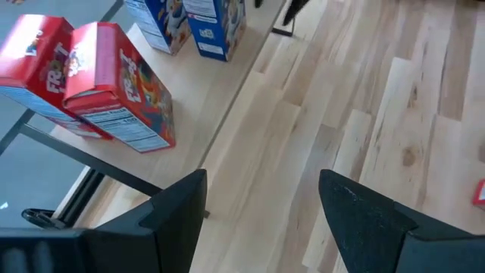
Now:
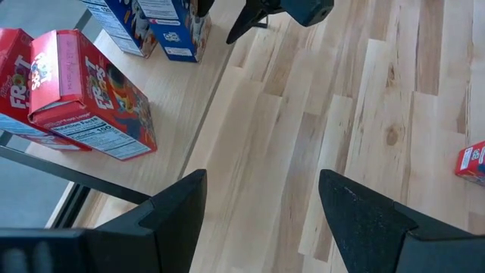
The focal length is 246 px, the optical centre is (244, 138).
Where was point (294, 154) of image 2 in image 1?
[307, 164]
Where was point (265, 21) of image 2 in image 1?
[291, 30]
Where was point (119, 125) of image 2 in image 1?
[144, 118]
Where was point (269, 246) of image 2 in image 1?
[273, 254]
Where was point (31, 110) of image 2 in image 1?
[66, 95]
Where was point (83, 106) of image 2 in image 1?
[115, 97]
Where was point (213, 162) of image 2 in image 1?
[226, 164]
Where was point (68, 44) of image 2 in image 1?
[106, 36]
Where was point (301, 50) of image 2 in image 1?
[324, 62]
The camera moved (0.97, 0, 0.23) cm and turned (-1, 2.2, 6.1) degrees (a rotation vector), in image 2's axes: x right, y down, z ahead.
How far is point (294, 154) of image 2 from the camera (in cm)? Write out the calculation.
Match in image 1: (307, 164)
Lens distortion: small
With the camera's turn undone = (307, 164) rotated by (1, -2.2, -6.1) degrees = (299, 153)
Parallax in x = 299 - 294 = 5 px, too small to triangulate
Estimated depth ≈ 41.9 cm
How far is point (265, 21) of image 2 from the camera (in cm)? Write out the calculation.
Match in image 1: (291, 30)
Lens distortion: small
With the camera's turn undone = (291, 30) rotated by (1, -2.2, -6.1) degrees = (270, 22)
Parallax in x = 270 - 265 = 5 px, too small to triangulate
Estimated depth ≈ 52.5 cm
